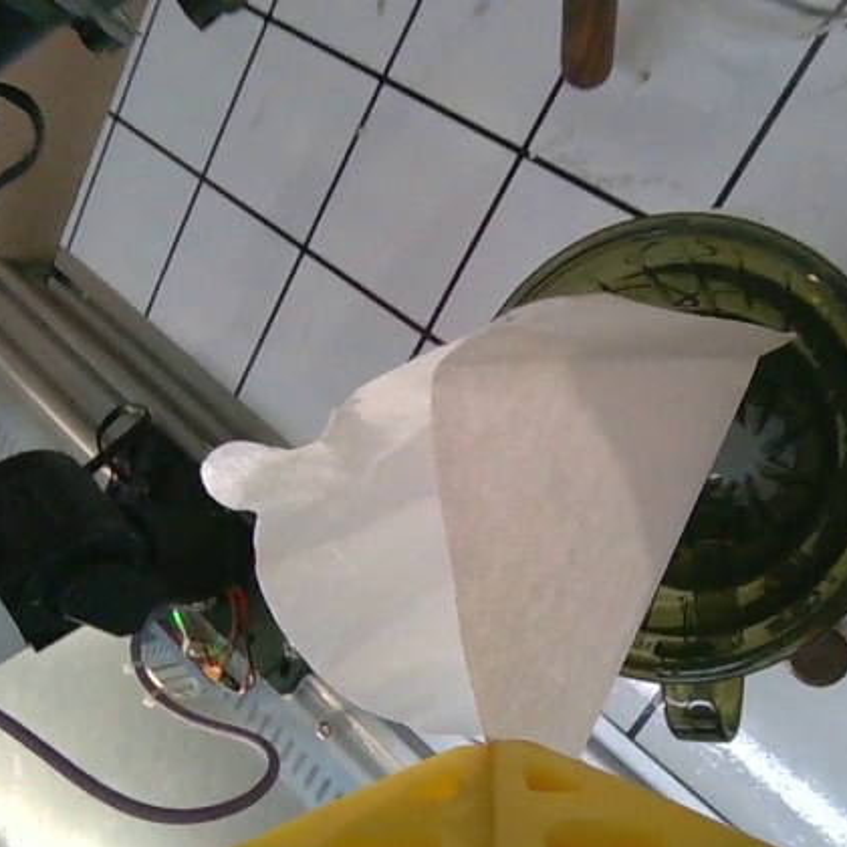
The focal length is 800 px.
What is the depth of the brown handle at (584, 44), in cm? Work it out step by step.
Real size ~ 2.0 cm
Edges: (561, 44), (614, 44)
Size in pixels = 614 - 561 = 53 px
Distance from the camera = focal length * real size / size in pixels = 800 * 2.0 / 53 = 30.2 cm
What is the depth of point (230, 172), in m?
0.480
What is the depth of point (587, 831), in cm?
7.0
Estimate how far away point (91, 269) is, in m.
0.547
